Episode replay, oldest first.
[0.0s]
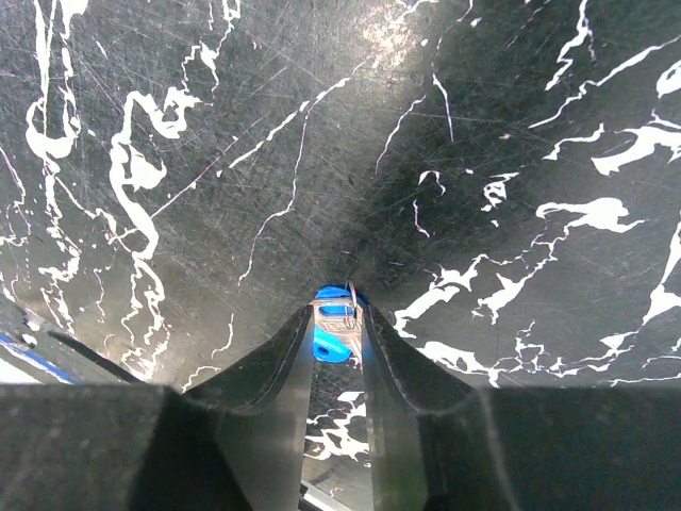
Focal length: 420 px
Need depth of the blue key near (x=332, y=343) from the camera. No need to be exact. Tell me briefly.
Looks like 18 cm.
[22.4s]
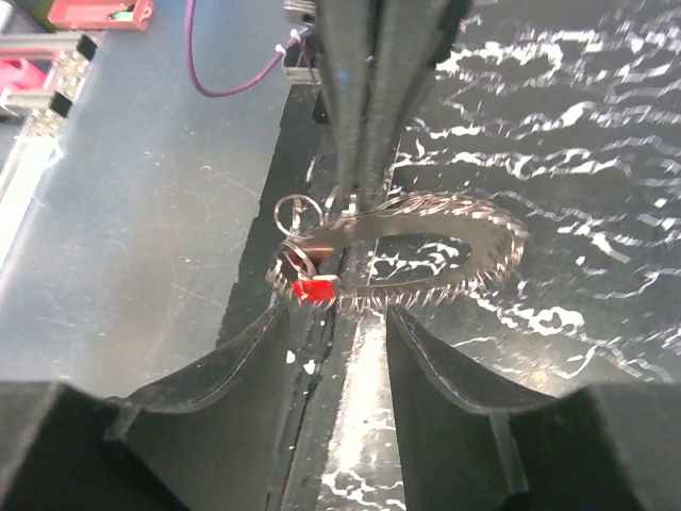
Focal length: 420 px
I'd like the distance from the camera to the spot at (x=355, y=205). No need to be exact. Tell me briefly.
It's 17 cm away.
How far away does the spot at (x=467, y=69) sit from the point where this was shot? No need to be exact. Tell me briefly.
Around 48 cm.
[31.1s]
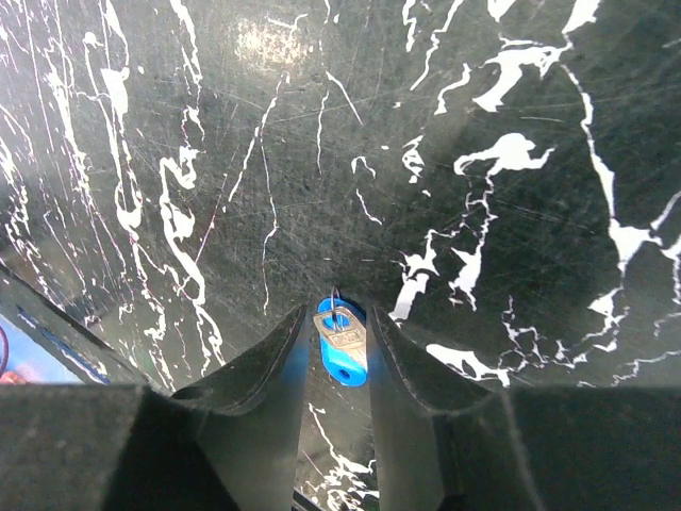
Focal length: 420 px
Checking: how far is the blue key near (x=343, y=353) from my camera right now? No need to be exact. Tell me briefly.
It's 18 cm away.
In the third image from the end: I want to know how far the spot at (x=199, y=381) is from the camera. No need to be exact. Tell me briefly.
The depth is 27 cm.
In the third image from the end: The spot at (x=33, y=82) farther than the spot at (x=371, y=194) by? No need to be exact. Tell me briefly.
Just about 2 cm.
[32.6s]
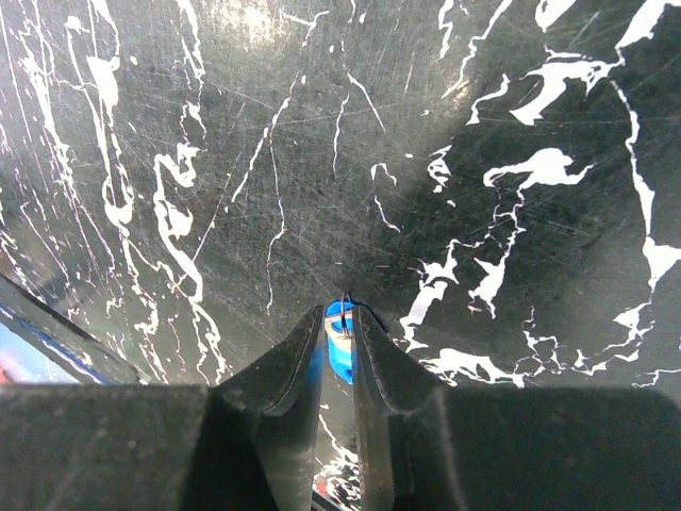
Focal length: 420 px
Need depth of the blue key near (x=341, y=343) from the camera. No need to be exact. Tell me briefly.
Approximately 17 cm.
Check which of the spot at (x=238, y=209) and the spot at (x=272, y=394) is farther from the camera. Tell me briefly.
It's the spot at (x=238, y=209).
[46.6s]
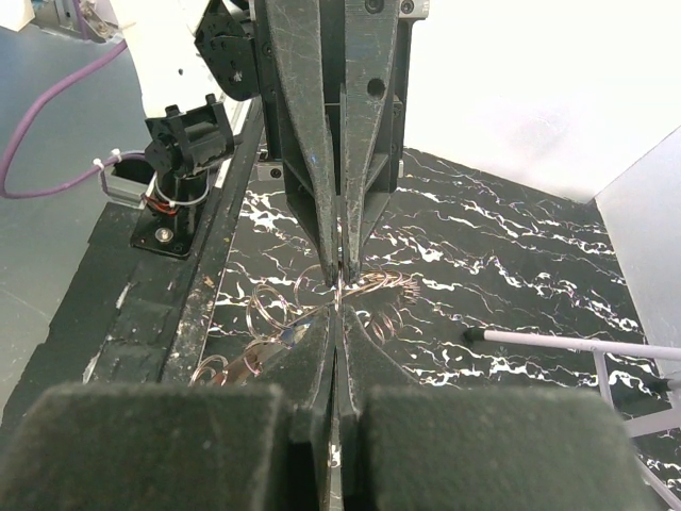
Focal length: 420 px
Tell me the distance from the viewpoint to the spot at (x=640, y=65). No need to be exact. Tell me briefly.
I'd estimate 66 cm.
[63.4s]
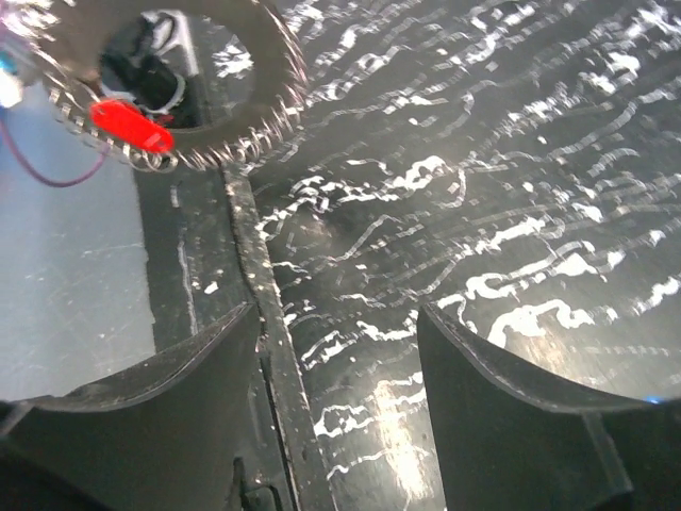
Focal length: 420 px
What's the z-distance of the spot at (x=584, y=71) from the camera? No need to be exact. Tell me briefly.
Roughly 39 cm from the viewpoint.
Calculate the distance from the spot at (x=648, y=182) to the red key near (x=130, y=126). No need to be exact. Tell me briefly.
Best guess: 38 cm.
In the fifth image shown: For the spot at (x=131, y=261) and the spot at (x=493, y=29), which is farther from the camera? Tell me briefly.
The spot at (x=493, y=29), I'd say.
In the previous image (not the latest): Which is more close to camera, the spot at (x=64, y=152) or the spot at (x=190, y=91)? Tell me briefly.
The spot at (x=190, y=91), it seems.
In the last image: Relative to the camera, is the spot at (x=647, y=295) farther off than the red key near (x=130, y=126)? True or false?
True.
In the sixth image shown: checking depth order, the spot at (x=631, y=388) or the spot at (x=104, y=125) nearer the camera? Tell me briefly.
I'd say the spot at (x=104, y=125).
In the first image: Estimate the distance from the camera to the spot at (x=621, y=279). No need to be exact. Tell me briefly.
12 cm, roughly.
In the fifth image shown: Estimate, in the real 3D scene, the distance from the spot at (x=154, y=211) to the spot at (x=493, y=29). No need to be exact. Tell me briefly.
Just about 56 cm.
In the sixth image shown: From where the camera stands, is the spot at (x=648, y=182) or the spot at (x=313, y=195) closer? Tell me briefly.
The nearer one is the spot at (x=648, y=182).
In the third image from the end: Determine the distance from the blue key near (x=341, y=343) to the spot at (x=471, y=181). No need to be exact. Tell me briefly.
About 9 cm apart.
